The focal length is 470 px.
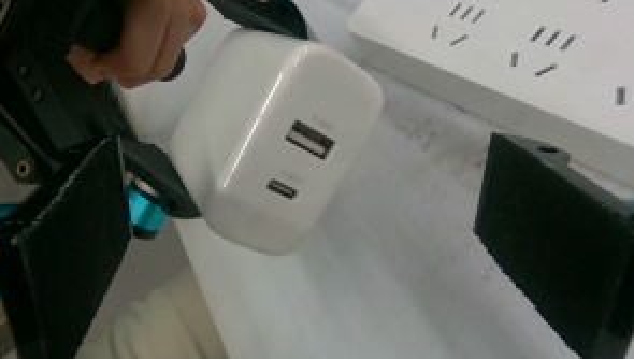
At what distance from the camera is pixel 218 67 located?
126 mm

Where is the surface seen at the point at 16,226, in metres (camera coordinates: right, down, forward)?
(-0.046, 0.007, 0.067)

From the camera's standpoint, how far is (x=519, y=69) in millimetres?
201

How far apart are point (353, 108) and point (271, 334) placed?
158mm

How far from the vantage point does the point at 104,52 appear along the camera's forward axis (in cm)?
19.5

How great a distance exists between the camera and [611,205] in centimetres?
8.0

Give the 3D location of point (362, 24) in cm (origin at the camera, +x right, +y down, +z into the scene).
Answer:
(2.3, -8.3, 25.6)

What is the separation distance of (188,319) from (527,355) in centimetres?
30.8

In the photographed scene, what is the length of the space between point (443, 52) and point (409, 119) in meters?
0.04

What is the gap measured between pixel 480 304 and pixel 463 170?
6.2cm

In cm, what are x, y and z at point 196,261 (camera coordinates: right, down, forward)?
(-7.2, 4.9, 27.3)

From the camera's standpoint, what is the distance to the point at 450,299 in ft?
0.66

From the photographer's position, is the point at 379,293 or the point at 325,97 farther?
the point at 379,293

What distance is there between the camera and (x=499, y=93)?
0.659 feet

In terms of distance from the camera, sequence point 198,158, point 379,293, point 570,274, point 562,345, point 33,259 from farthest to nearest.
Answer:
point 379,293 → point 562,345 → point 198,158 → point 570,274 → point 33,259

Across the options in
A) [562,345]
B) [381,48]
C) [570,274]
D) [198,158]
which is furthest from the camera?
[381,48]

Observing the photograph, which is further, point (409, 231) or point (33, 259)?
point (409, 231)

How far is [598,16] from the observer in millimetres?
197

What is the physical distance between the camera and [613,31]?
0.626 ft

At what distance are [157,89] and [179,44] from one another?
0.586 feet

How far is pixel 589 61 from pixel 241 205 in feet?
0.51

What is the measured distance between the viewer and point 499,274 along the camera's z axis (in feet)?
0.64
